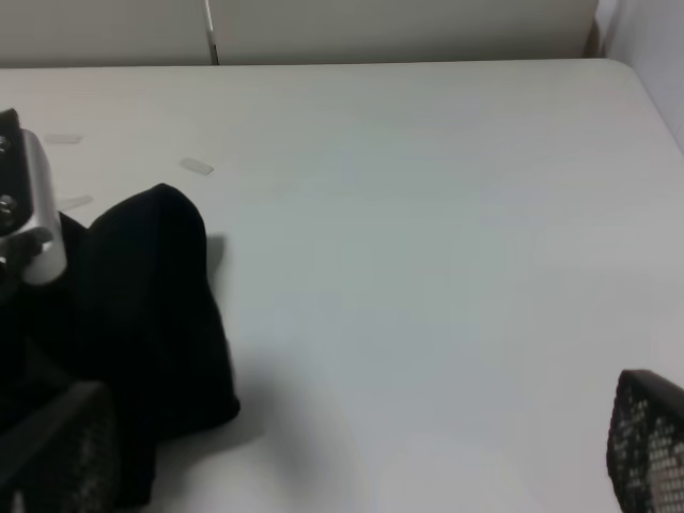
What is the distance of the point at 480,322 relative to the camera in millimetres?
461

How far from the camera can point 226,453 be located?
1.296 ft

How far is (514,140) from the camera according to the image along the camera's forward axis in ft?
1.96

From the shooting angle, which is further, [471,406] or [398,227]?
[398,227]

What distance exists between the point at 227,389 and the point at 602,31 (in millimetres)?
571

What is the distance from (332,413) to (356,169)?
23.7 centimetres

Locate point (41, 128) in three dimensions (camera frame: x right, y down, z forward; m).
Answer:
(-0.281, -0.119, 0.609)

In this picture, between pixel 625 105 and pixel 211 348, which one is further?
pixel 625 105

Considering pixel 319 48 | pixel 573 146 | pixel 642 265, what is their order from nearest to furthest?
pixel 642 265
pixel 573 146
pixel 319 48

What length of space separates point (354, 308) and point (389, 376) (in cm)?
6.1

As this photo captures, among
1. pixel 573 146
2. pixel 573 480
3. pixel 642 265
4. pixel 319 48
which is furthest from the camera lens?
pixel 319 48

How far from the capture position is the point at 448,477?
0.39 m

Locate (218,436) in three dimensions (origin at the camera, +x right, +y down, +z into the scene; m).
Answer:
(-0.077, 0.110, 0.402)

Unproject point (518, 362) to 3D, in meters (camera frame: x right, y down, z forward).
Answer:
(0.117, 0.071, 0.438)

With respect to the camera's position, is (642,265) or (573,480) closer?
(573,480)

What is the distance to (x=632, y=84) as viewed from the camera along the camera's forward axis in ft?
2.16

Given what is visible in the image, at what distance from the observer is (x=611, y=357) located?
1.450 ft

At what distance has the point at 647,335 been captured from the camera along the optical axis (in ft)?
1.49

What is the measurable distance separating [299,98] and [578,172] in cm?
27.2

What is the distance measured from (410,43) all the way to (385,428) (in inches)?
18.00

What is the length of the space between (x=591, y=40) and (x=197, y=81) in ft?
1.40

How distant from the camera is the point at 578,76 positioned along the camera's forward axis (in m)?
0.67

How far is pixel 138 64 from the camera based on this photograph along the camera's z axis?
716 millimetres
